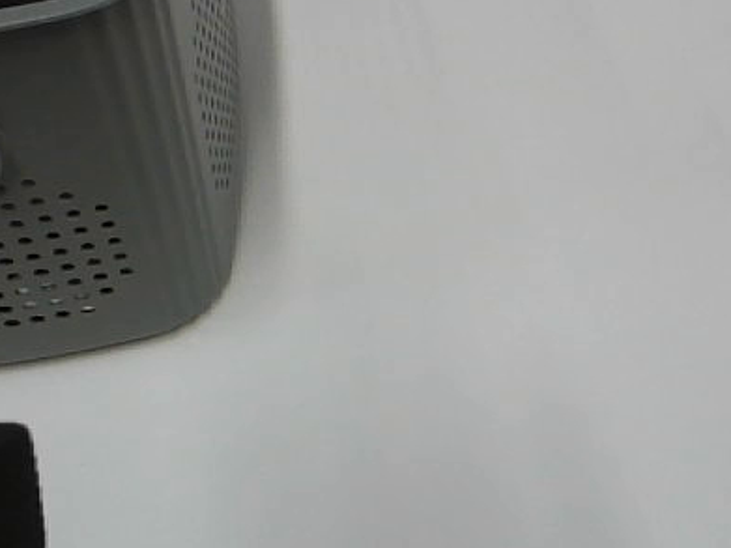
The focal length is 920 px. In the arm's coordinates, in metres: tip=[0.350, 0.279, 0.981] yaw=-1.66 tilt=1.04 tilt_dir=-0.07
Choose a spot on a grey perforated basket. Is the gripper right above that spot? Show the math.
Grey perforated basket: pixel (94, 208)
Where the gripper would land: below the image
Error right in the image: about -0.119 m
Error up in the image: about 0.181 m
Image right, in the arm's axes = (cos(yaw), sin(yaw)) = (cos(-1.66), sin(-1.66)) = (-0.089, -0.996)
Image up, in the arm's axes = (-sin(yaw), cos(yaw)) = (0.996, -0.089)
Move = error right * image right + error up * image up = -0.119 * (-0.089, -0.996) + 0.181 * (0.996, -0.089) = (0.191, 0.102) m
New position = tip + move = (0.350, 0.279) + (0.191, 0.102) = (0.541, 0.381) m
Distance to move = sqrt(0.191^2 + 0.102^2) = 0.217 m
Lined up (within 0.02 m)? 0.217 >= 0.02, so no
